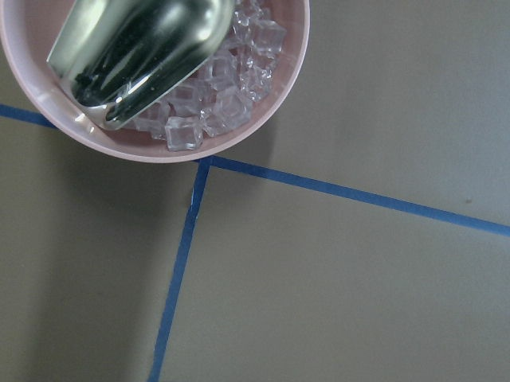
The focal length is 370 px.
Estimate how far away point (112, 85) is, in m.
0.268
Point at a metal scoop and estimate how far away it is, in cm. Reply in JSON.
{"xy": [121, 53], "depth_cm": 26.2}
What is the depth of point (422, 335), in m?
0.365
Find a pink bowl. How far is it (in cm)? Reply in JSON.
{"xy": [33, 23], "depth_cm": 25.9}
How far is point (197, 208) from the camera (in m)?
0.341
